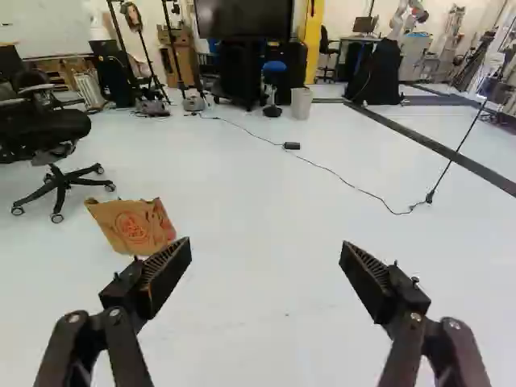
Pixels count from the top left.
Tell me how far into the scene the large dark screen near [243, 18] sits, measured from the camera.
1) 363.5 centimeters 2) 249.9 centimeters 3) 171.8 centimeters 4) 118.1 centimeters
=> 2
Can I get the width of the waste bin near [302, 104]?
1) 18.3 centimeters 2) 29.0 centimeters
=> 2
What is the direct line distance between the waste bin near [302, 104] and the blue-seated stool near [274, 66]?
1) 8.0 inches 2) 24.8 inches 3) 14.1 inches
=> 2
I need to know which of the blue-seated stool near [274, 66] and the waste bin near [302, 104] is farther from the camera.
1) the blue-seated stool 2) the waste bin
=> 2
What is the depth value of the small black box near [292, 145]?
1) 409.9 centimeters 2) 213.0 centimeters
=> 2
